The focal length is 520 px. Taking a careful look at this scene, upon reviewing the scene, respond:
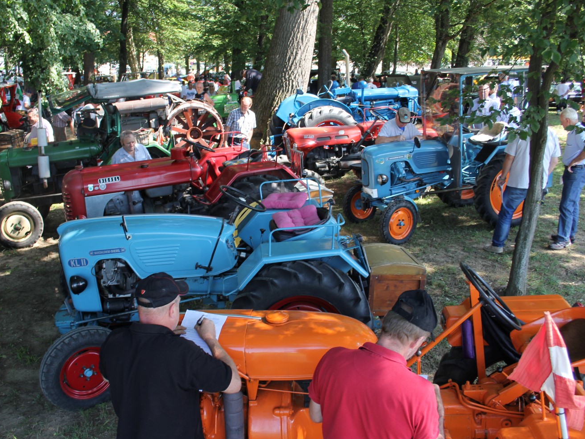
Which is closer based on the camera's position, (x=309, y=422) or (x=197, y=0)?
(x=309, y=422)

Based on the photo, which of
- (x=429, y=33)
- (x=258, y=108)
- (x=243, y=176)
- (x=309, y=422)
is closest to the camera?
(x=309, y=422)

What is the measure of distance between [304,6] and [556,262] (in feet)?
12.3

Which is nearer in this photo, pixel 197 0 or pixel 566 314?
pixel 566 314

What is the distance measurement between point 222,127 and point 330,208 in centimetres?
570

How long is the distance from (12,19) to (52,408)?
6.67 metres

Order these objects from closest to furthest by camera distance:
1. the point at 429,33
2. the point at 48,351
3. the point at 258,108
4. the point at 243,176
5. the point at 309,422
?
the point at 309,422, the point at 48,351, the point at 243,176, the point at 258,108, the point at 429,33

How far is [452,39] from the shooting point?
600 inches

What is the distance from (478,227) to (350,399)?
540 centimetres

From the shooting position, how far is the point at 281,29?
9.33 meters

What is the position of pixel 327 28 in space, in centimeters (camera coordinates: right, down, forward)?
(93, -513, 1387)

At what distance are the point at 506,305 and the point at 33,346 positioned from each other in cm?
367

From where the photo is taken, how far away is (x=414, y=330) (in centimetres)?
190

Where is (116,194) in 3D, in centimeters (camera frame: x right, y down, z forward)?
(-193, -27, 562)

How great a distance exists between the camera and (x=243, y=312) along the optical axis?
2916 millimetres

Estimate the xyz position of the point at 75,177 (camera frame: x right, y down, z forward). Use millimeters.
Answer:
(-2396, -460, 5644)

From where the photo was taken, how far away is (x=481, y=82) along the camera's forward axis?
154 inches

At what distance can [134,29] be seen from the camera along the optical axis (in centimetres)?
2064

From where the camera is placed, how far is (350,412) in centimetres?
187

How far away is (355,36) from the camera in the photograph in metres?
20.1

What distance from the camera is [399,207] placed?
6.16 meters

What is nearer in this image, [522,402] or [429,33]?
[522,402]

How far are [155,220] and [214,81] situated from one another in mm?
19283
